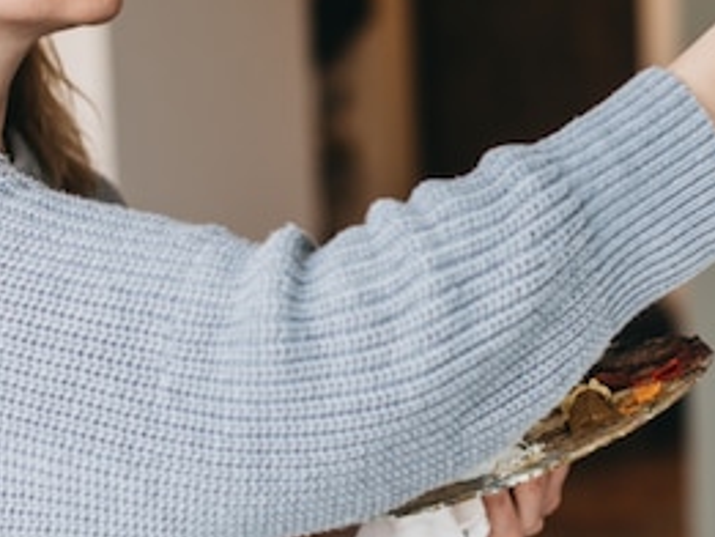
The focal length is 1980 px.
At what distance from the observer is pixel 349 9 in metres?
6.36

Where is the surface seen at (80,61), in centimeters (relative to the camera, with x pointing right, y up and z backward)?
(-54, 40, -385)

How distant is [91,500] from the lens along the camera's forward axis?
1.11 m

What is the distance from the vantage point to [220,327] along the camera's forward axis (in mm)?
1074

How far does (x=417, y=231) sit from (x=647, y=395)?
30cm

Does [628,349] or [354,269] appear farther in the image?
[628,349]

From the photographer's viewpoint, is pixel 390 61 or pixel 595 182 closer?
pixel 595 182

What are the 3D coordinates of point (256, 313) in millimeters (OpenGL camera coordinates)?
(-54, -24, -1068)

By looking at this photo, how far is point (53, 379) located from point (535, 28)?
240 inches

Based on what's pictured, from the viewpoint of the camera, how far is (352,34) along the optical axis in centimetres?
644

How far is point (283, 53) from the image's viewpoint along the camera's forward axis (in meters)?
4.49

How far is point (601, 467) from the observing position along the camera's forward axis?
6.12m

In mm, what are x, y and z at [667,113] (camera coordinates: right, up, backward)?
(172, 86, -1095)

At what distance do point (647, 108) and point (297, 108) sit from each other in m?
3.49

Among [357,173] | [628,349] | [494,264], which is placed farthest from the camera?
[357,173]

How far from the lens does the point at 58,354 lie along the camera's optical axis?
1.09m

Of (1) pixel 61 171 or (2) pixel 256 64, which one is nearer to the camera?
(1) pixel 61 171

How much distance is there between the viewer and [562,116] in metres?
6.99

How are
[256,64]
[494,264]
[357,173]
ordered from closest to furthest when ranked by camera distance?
1. [494,264]
2. [256,64]
3. [357,173]

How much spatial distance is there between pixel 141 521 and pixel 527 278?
0.25 meters

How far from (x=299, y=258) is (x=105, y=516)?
0.18 m

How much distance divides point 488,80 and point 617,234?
6126 millimetres

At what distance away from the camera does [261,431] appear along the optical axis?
42.0 inches
